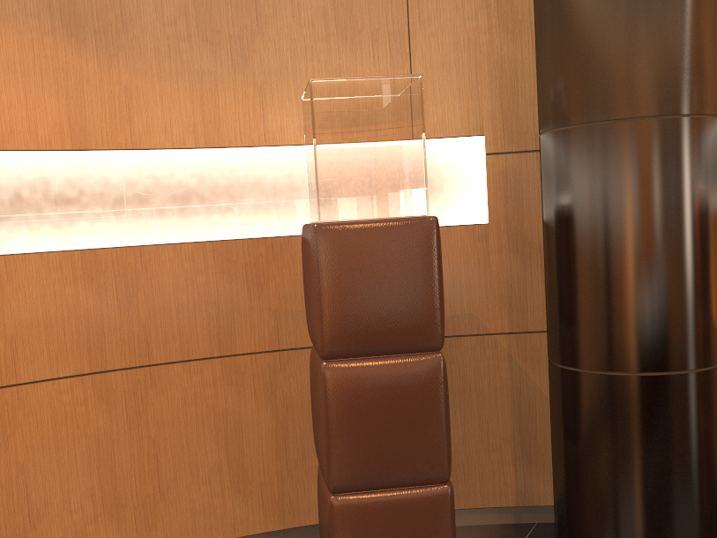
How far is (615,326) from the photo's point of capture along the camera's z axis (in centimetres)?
264

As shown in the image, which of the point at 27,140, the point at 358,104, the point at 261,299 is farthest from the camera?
the point at 261,299

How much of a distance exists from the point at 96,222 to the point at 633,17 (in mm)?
2160

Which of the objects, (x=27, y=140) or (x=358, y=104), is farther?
(x=27, y=140)

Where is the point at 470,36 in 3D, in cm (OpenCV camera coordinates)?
(51, -105, 358)

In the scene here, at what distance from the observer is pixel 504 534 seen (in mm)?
3652

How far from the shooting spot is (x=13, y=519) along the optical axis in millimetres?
3039

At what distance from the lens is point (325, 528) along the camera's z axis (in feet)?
9.32

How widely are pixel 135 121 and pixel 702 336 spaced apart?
233 cm

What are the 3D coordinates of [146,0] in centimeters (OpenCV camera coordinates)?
(-89, -112, 327)

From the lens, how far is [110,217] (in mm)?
3234

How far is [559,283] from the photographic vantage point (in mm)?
2793

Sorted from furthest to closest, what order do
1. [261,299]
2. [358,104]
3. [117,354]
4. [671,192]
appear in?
1. [261,299]
2. [117,354]
3. [358,104]
4. [671,192]

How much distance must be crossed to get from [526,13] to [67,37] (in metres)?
1.99

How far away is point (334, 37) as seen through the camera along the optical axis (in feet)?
11.6

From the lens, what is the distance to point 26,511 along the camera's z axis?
10.1 ft

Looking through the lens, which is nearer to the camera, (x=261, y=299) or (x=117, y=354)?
(x=117, y=354)

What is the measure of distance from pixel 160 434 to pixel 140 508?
0.32 metres

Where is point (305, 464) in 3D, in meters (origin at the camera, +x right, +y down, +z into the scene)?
(-0.24, 0.90, 3.59)

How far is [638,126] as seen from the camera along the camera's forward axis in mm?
2566

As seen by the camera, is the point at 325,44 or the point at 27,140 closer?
the point at 27,140

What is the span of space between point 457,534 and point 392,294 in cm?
152

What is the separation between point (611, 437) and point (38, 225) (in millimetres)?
2300
